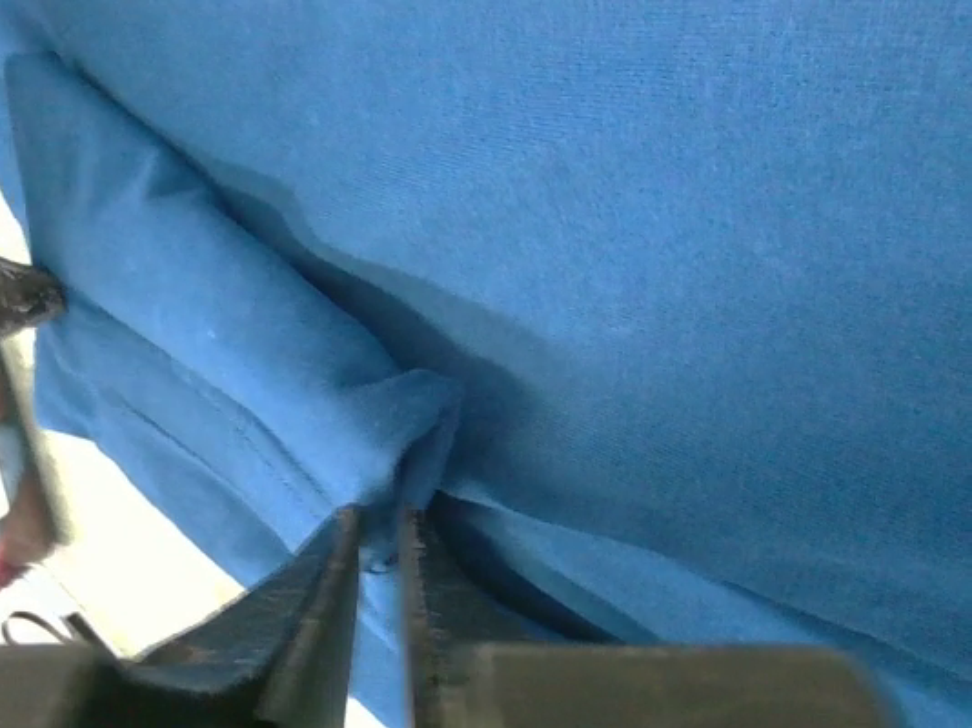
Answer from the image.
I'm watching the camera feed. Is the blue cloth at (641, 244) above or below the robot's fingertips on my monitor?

The blue cloth at (641, 244) appears above the robot's fingertips in the photo.

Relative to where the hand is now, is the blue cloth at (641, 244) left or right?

My answer: right.

